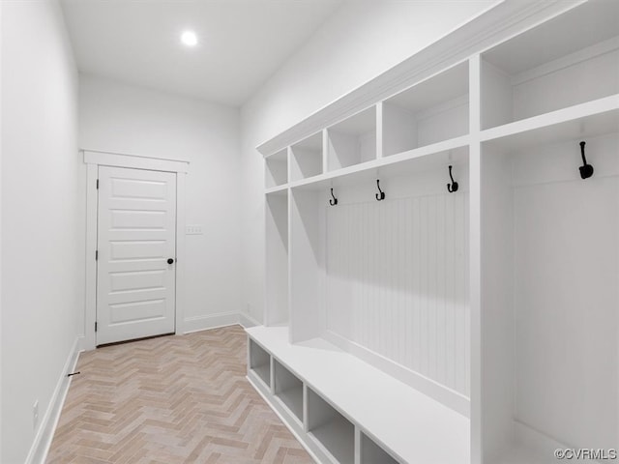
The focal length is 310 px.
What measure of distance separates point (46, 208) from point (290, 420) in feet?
6.94

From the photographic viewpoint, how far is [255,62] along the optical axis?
3223 mm

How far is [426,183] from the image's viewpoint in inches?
66.1

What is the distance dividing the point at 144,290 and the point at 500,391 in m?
3.71

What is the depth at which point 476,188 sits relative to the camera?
1.15m

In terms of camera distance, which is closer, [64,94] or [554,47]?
[554,47]

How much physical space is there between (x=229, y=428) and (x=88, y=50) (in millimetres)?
3562

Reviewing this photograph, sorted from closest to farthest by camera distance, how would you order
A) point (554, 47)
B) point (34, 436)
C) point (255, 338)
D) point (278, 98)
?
1. point (554, 47)
2. point (34, 436)
3. point (255, 338)
4. point (278, 98)

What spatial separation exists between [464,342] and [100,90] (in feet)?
14.0

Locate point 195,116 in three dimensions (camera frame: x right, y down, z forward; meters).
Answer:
(-1.47, -1.50, 4.05)

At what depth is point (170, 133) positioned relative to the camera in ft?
12.8

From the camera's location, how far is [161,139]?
3.84 m

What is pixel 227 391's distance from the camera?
252 centimetres

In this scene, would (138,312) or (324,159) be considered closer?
(324,159)

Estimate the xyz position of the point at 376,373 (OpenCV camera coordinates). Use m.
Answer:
(0.41, 0.86, 1.91)

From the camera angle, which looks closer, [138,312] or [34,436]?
[34,436]

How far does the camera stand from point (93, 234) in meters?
3.46

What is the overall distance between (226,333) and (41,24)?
3308 millimetres

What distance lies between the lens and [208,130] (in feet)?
13.6

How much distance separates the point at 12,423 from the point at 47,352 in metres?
0.79

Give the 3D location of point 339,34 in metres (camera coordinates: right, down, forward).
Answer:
(0.24, -1.53, 2.41)

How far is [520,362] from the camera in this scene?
128 cm

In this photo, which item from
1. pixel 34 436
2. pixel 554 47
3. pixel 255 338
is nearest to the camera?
pixel 554 47
